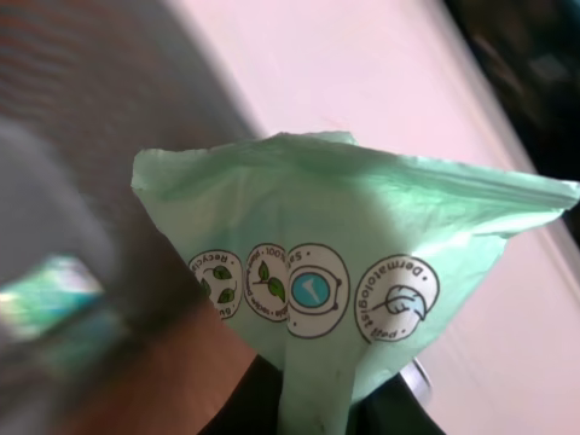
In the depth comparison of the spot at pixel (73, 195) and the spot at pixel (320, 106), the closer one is the spot at pixel (73, 195).
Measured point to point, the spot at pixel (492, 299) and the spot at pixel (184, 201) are 0.613 metres apart.
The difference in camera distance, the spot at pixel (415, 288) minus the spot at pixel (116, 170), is -0.355 metres.
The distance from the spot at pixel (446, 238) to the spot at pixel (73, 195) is 0.479 metres.
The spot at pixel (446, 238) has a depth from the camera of 0.063 metres.
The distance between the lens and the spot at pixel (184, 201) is 0.082 metres.
